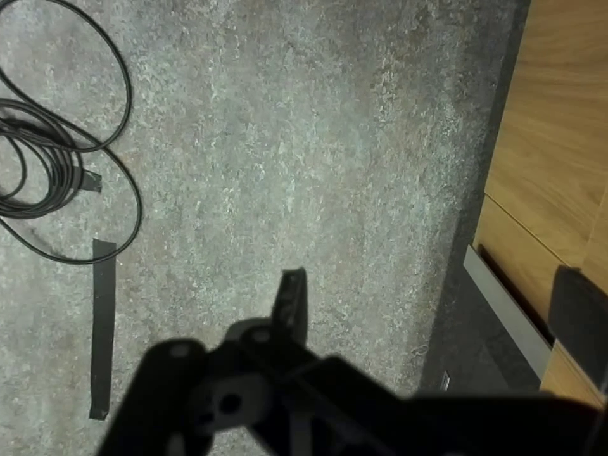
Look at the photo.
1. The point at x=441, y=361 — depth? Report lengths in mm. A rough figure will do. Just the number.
1018
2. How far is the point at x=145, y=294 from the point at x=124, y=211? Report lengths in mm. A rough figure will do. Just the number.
204
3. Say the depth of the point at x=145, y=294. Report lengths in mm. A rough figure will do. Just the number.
1114
